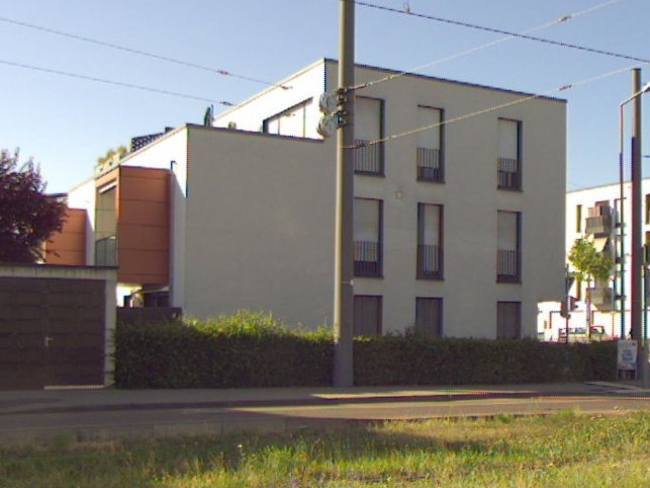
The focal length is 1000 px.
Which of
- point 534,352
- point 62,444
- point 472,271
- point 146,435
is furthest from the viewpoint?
point 472,271

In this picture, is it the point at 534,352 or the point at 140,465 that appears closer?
the point at 140,465

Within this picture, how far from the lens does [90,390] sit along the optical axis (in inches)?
778

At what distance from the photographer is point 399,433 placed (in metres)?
12.7

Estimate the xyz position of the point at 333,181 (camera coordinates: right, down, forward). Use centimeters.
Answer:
(20, -145, 2471)

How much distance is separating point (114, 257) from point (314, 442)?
16338 millimetres

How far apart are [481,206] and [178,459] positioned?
23.3m

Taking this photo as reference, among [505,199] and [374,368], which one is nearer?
[374,368]

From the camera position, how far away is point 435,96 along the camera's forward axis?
31.5m

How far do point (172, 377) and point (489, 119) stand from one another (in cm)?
1490

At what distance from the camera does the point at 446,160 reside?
31.6m

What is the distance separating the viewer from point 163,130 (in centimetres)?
2867

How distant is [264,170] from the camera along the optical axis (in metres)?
28.3

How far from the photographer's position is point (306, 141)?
2909cm

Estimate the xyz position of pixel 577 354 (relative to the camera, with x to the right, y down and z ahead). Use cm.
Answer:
(750, 316, 2914)

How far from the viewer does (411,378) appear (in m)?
25.1

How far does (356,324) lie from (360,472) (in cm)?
2016

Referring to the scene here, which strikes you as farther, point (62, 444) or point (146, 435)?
point (146, 435)

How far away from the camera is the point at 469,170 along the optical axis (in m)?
32.0

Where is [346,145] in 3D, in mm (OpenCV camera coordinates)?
(532, -2341, 24791)

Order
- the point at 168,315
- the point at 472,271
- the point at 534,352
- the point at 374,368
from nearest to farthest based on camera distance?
the point at 168,315, the point at 374,368, the point at 534,352, the point at 472,271

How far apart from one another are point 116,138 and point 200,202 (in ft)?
27.3

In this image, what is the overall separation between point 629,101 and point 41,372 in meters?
21.7
